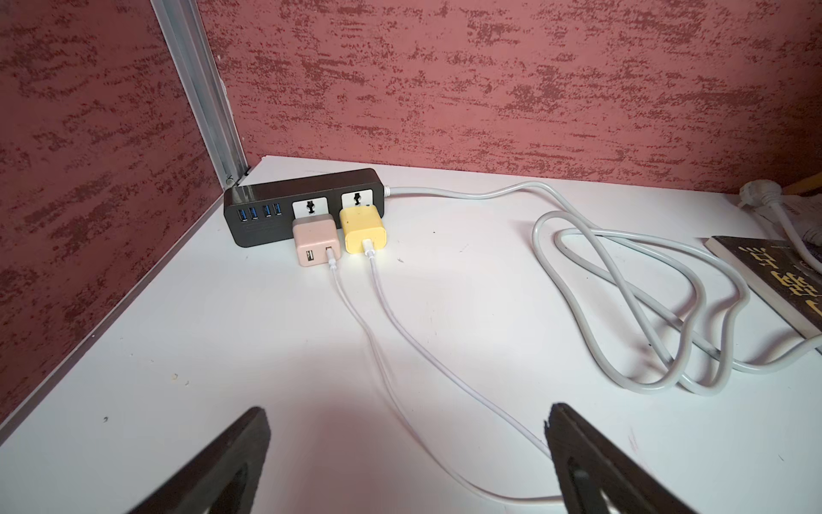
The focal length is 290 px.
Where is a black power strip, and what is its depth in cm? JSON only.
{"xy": [261, 207], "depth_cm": 27.7}
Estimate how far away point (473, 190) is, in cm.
40.7
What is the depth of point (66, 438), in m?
0.17
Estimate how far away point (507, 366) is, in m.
0.22
